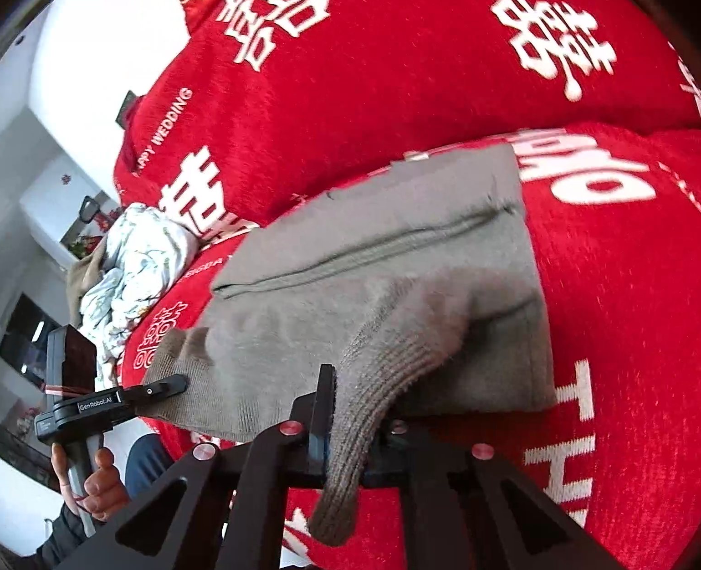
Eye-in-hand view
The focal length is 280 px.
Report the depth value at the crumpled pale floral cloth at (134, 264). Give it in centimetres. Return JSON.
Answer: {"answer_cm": 66.7}
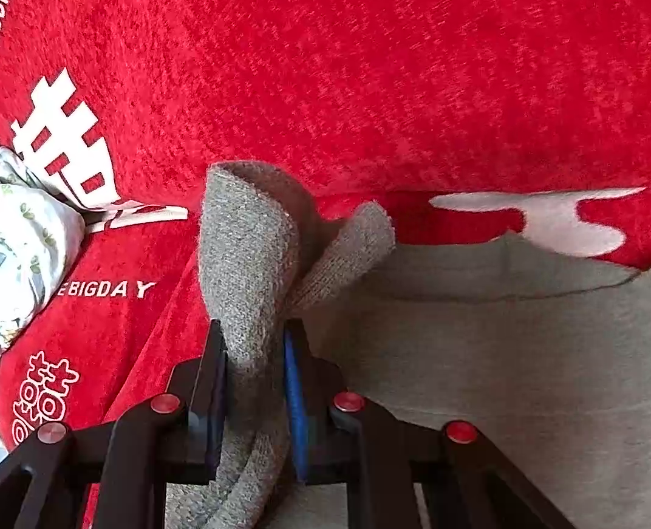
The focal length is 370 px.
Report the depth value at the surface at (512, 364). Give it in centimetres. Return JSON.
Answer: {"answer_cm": 18.6}
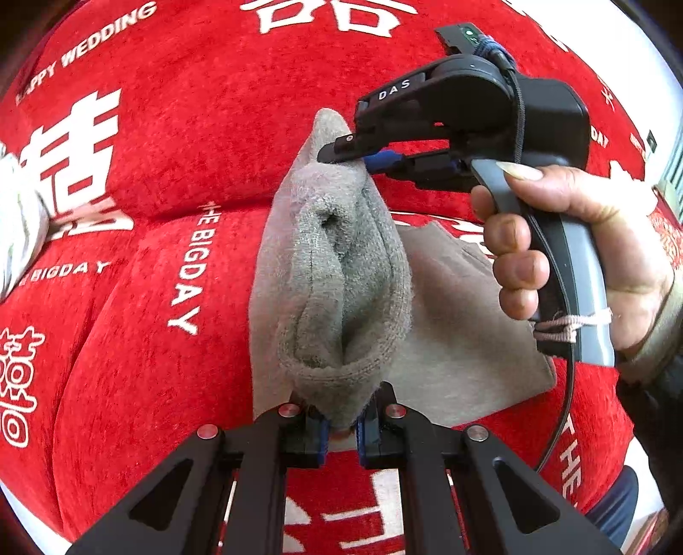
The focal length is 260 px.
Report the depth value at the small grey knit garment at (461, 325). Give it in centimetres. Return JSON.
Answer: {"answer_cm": 24.9}
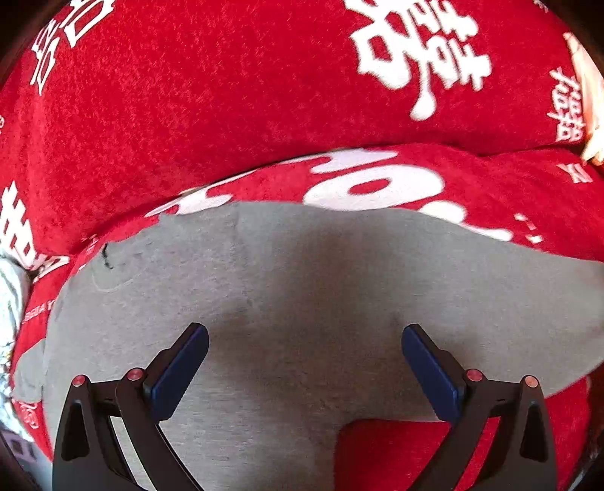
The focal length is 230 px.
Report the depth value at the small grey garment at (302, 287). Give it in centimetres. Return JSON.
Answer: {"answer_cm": 14.7}
